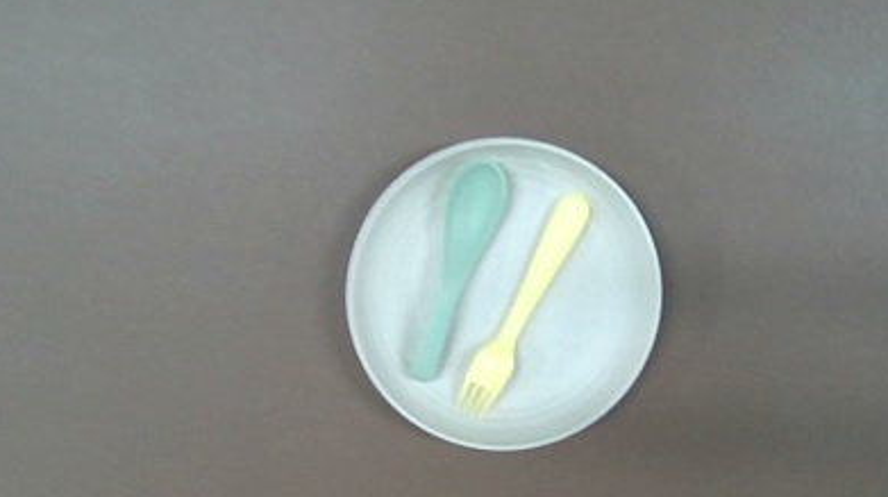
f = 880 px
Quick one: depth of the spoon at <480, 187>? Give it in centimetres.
55.7 cm.

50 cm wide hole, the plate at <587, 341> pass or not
Yes.

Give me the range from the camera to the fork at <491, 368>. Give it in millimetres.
583 mm.

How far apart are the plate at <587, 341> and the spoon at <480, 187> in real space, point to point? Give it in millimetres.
124 mm.

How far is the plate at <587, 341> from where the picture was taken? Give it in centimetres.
58.8 cm.

